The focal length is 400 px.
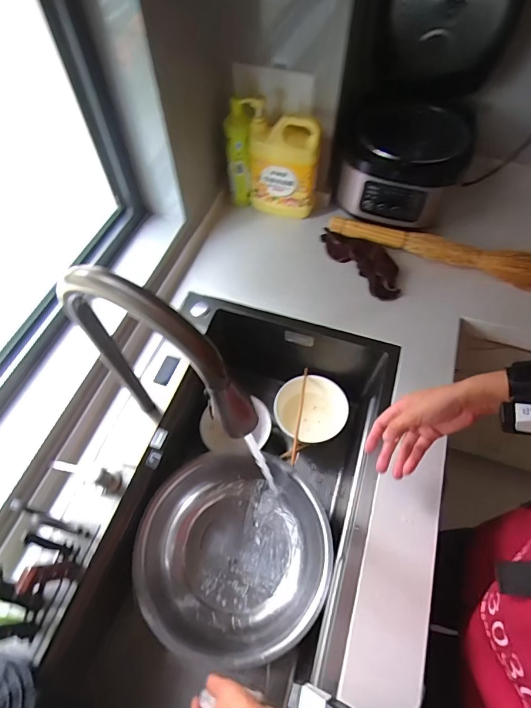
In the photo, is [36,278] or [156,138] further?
[36,278]

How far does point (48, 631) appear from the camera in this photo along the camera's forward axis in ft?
1.79

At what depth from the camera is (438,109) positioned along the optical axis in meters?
0.84

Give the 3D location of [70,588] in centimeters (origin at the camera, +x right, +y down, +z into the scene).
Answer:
(-27.8, 33.4, 57.1)

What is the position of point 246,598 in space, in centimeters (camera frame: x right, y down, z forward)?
(-3.5, 44.5, 73.0)

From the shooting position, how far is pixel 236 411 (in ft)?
1.49

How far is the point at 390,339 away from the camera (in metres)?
0.77

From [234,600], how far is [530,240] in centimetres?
110.0

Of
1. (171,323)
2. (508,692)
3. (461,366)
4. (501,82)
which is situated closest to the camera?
(171,323)

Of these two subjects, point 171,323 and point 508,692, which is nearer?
point 171,323

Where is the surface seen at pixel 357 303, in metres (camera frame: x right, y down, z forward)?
(0.186, -0.102, 0.813)

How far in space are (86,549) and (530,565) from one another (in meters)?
0.57

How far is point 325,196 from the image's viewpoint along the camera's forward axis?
931 mm

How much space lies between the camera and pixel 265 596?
0.73m

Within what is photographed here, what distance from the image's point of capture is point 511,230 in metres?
1.03

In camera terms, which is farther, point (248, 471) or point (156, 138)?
point (248, 471)

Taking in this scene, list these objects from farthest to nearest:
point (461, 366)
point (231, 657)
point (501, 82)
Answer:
point (461, 366) > point (501, 82) > point (231, 657)

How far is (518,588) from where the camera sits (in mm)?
412

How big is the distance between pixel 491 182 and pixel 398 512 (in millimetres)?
802

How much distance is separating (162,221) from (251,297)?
243mm

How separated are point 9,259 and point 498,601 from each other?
98.7 centimetres

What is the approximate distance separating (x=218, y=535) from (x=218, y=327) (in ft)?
1.38

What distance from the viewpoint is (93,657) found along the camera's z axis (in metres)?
0.62
